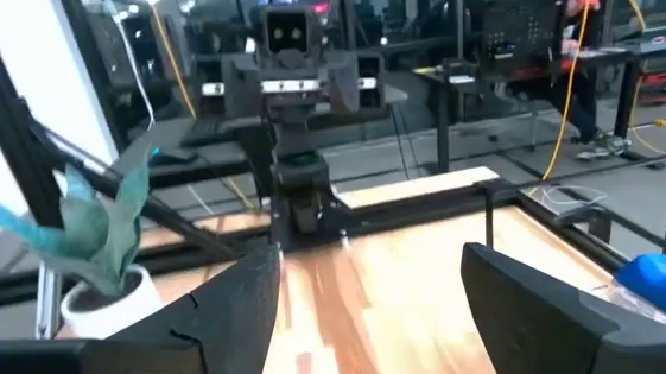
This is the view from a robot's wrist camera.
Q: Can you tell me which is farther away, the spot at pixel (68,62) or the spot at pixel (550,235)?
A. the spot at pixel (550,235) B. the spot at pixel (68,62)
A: B.
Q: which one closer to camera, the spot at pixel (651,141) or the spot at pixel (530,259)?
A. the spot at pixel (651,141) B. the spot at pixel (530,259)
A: B.
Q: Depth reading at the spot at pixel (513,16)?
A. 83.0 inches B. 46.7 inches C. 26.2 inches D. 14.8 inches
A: A.
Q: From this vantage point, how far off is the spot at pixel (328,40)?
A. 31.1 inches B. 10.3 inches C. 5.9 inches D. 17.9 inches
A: D.
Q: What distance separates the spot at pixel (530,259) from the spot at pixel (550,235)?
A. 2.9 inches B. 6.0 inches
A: A.
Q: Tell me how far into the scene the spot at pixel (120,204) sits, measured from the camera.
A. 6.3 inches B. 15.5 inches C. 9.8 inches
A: B.
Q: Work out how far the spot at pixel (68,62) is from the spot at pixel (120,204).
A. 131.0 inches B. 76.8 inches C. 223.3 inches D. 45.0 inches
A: A.
